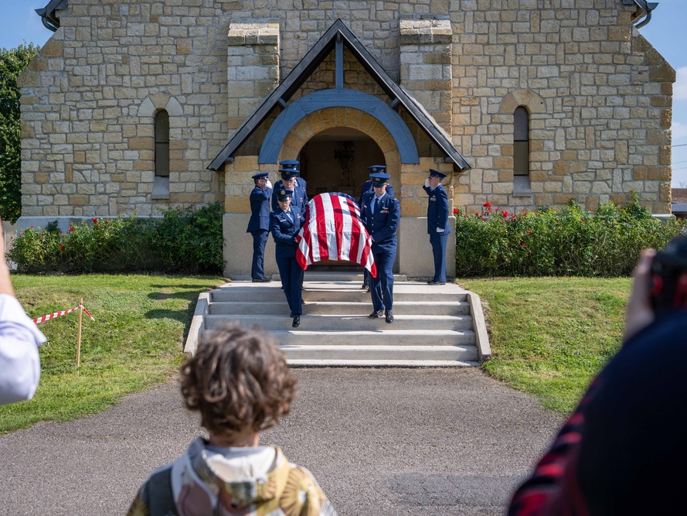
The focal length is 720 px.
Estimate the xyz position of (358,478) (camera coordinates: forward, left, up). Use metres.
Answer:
(5.26, -0.11, -1.61)

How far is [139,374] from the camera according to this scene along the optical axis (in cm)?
864

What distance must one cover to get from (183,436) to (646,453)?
5695 millimetres

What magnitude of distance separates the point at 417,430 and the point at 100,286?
7.12 metres

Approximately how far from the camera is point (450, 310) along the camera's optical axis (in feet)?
35.9

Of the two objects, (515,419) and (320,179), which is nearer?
(515,419)

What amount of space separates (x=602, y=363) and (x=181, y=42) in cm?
1097

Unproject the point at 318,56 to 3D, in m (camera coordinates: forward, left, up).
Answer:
(13.31, 0.46, 3.72)

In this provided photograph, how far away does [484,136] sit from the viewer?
15320mm

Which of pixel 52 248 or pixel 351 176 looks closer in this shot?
pixel 52 248

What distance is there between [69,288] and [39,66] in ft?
20.8

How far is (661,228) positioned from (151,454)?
1213 cm

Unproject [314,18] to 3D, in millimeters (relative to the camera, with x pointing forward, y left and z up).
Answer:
(15306, 610, 5087)

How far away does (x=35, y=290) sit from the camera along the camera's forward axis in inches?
442

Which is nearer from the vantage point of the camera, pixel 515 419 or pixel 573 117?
pixel 515 419

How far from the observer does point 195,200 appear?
1531cm

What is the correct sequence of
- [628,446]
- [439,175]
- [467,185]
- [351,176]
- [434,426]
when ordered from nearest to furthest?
[628,446] < [434,426] < [439,175] < [467,185] < [351,176]

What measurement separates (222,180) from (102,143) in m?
2.74

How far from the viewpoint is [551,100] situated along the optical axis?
15.4 m

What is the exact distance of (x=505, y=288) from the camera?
1165 cm

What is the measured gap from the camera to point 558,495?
3.85ft

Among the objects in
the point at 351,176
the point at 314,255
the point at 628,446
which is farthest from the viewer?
the point at 351,176

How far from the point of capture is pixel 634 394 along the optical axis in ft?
3.52
